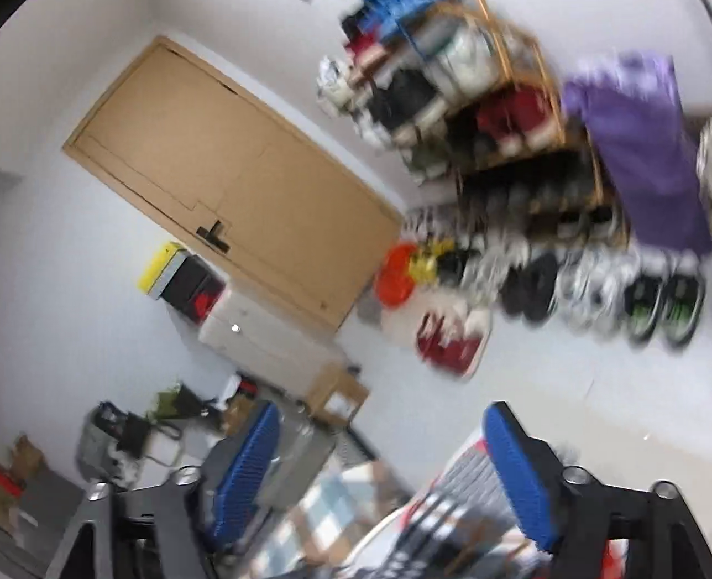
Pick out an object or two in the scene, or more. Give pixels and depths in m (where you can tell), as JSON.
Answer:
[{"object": "purple garment", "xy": [643, 141], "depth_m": 0.455}, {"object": "plaid jacket", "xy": [429, 555]}]

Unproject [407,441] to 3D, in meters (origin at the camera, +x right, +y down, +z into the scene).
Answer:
(0.169, 0.515, 1.076)

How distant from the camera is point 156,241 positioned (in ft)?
5.26

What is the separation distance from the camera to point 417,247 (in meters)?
1.58

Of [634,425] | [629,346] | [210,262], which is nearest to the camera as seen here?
[634,425]

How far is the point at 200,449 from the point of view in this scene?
4.678 ft

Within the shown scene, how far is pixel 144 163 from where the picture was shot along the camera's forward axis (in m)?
1.53

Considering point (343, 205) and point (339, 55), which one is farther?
point (343, 205)

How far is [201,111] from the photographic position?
63.64 inches

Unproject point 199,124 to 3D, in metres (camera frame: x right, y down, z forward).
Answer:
(-0.889, -0.937, 1.623)

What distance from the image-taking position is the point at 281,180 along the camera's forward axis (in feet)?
6.04

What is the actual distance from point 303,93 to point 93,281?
151.3 cm

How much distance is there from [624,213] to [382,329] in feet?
3.89

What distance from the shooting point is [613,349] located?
67.4 centimetres

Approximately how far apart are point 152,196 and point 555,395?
6.514ft

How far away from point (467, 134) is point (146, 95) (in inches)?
70.36

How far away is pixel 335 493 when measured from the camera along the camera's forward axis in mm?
571

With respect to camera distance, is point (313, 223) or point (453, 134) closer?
point (453, 134)
